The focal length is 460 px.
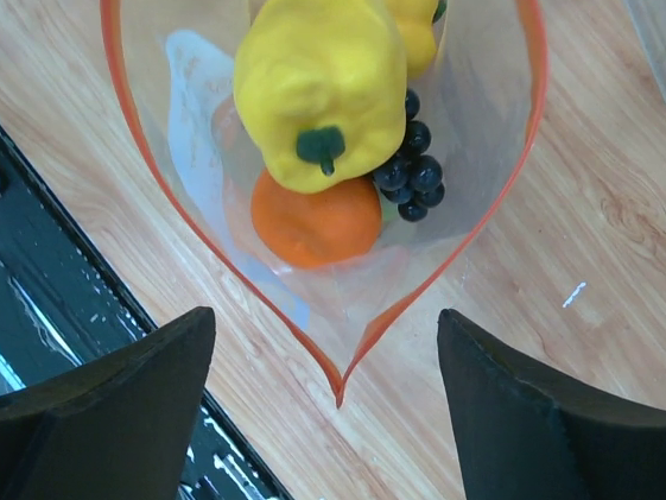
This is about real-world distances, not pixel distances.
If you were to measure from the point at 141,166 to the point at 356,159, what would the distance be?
0.273 metres

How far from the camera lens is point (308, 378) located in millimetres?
391

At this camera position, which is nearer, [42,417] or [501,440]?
[42,417]

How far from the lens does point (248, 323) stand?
1.296 ft

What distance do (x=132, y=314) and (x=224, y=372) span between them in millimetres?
97

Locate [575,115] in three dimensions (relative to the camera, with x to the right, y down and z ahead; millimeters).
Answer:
(194, -107, 364)

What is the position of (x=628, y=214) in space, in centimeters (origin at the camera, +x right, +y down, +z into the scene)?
(23.7, -2.9, 36.2)

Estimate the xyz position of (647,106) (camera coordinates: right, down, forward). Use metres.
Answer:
(0.249, -0.114, 0.358)

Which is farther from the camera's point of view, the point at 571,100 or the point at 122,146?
the point at 122,146

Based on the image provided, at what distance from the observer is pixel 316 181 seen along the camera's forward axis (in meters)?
0.195

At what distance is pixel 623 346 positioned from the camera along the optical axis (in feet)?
1.197

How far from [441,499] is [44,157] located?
45.3 cm

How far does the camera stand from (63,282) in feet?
1.344

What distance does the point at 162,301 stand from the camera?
1.319 ft

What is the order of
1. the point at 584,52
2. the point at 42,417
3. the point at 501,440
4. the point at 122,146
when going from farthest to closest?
the point at 122,146 > the point at 584,52 > the point at 501,440 > the point at 42,417

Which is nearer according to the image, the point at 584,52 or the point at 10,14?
the point at 584,52

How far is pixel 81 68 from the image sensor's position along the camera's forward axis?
40.4cm

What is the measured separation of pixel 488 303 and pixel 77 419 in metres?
0.346

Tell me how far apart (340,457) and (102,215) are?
0.293 meters

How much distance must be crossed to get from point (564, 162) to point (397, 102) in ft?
0.802

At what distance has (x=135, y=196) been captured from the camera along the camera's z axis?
40.2cm

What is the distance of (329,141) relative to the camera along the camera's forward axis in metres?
0.183

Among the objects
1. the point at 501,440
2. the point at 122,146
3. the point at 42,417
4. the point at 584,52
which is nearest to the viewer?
the point at 42,417
